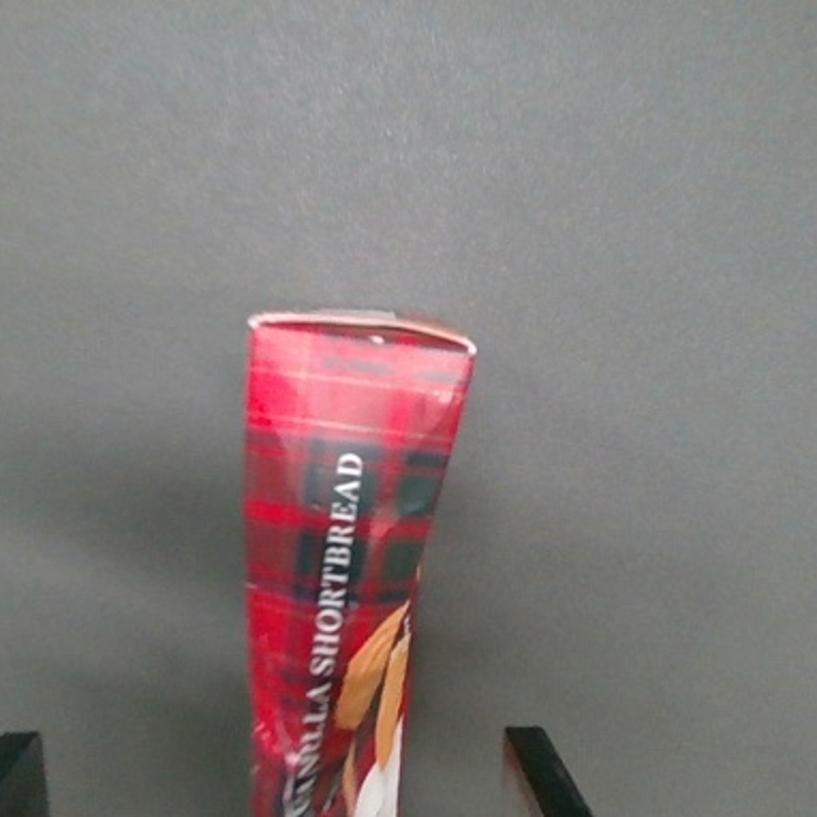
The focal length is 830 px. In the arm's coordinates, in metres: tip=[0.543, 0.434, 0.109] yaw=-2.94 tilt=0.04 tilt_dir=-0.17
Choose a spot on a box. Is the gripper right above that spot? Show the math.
Box: at (343, 638)
Going straight down, the gripper lands at: (267, 740)
Error right in the image ≈ 0.015 m
Error up in the image ≈ 0.022 m
Image right, in the arm's axes = (cos(yaw), sin(yaw)) = (cos(-2.94), sin(-2.94)) = (-0.980, -0.200)
Image up, in the arm's axes = (-sin(yaw), cos(yaw)) = (0.200, -0.980)
Move = error right * image right + error up * image up = 0.015 * (-0.980, -0.200) + 0.022 * (0.200, -0.980) = (-0.010, -0.025) m
New position = tip + move = (0.543, 0.434) + (-0.010, -0.025) = (0.533, 0.409) m
Length of the move = sqrt((-0.010)^2 + (-0.025)^2) = 0.027 m
Lined up (within 0.02 m)? 0.027 >= 0.02, so no
